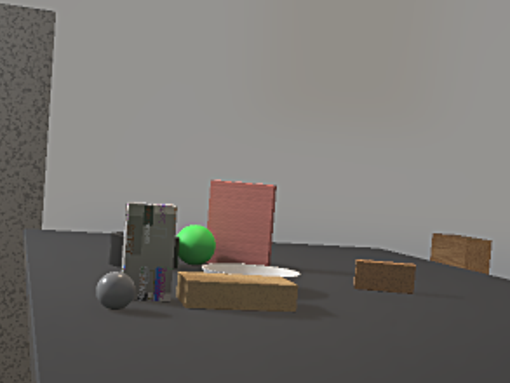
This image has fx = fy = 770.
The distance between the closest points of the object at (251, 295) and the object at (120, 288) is 6.1 centimetres.
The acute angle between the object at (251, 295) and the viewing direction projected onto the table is 76 deg.
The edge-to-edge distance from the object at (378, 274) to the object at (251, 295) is 20.8 centimetres.
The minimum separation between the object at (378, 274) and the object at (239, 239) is 19.3 centimetres.
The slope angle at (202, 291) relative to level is 89 deg.
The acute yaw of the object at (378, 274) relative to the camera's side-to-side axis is 5 deg.
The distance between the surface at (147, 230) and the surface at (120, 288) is 10.1 centimetres.
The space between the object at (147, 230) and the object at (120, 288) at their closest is 4.1 centimetres.
